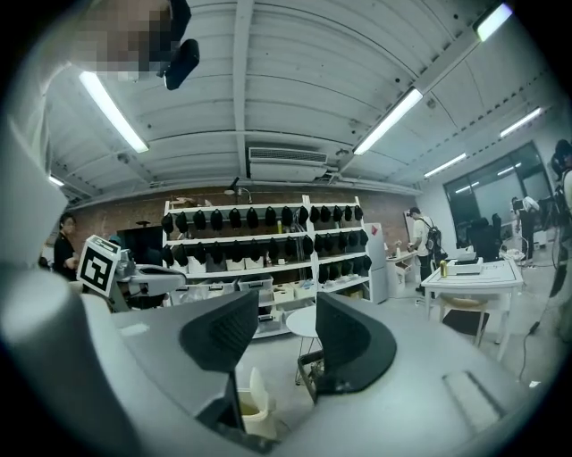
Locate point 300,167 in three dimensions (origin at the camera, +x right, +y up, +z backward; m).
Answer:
(0.194, 0.993, -2.127)

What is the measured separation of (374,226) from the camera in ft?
7.245

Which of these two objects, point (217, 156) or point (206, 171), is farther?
point (206, 171)

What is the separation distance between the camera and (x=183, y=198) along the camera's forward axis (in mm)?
1564

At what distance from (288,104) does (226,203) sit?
5.993 feet

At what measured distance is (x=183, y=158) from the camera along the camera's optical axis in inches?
71.52

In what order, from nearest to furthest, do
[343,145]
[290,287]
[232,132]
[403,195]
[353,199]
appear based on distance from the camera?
[232,132]
[290,287]
[343,145]
[353,199]
[403,195]

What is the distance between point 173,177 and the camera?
220.3 cm

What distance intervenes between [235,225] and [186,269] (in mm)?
850

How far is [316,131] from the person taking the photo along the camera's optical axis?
174.1cm

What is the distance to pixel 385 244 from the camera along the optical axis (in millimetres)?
2908

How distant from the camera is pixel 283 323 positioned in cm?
148.4

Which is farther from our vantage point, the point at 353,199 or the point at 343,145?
the point at 353,199

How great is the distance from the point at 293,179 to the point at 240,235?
4.634ft

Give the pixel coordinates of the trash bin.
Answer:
(252, 402)

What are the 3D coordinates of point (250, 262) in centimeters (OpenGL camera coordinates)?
(-50.0, -46.9, -169.0)

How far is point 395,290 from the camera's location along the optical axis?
216.5 cm

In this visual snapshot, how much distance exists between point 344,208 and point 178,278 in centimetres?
219.3
